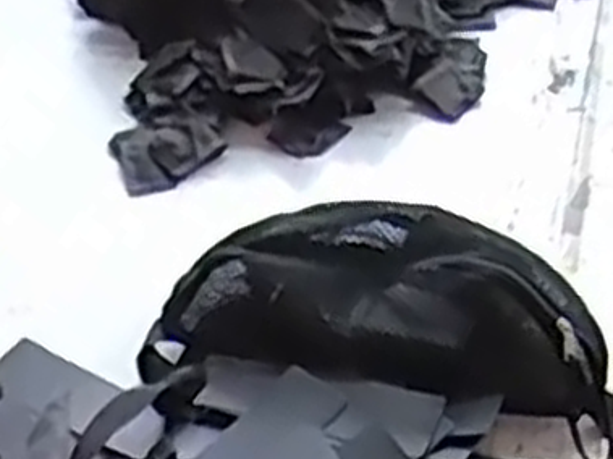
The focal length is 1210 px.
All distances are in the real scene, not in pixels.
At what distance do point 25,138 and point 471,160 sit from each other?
37.2cm

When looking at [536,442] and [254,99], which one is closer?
[536,442]

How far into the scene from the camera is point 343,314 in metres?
0.770

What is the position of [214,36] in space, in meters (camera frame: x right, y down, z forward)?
(-0.075, -0.161, 1.043)

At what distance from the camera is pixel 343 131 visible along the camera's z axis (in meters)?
0.992

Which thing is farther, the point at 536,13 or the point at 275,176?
the point at 536,13

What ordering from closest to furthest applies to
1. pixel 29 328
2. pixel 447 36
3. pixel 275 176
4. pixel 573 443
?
1. pixel 573 443
2. pixel 29 328
3. pixel 275 176
4. pixel 447 36

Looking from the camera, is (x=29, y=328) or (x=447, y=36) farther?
(x=447, y=36)

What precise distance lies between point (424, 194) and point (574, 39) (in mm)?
257

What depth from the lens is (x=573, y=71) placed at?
3.464 ft

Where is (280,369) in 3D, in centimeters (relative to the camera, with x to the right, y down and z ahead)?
(-1.6, 8.8, 76.0)

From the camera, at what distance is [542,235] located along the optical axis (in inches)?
35.60

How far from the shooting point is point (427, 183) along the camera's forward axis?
948 mm

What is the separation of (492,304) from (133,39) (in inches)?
19.96

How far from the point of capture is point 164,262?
34.50 inches

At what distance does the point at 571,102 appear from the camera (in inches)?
40.13

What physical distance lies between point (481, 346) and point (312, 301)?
0.113m

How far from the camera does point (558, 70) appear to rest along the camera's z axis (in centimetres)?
106.1

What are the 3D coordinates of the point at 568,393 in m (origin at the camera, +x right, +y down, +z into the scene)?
(0.160, 0.100, 0.724)

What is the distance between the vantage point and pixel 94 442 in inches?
29.51

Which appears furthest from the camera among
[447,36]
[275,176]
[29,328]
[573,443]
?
[447,36]

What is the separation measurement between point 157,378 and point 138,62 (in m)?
0.394

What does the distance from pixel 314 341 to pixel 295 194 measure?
0.181 m
